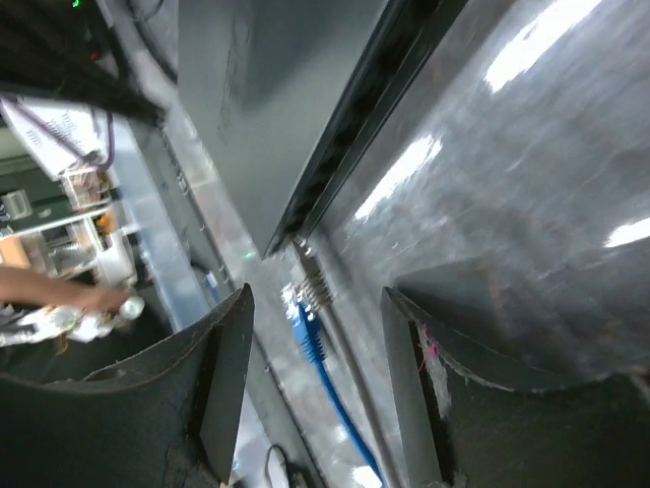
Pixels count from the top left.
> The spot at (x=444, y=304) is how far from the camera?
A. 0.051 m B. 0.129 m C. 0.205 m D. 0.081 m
B.
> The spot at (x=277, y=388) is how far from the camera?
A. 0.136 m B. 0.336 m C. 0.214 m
B.
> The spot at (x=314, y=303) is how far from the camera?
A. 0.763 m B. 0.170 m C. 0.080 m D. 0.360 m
B.
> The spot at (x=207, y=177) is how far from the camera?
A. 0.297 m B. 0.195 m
A.
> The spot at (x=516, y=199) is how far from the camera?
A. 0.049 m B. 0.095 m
B.
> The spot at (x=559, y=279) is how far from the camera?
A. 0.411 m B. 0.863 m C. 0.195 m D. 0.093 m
D.
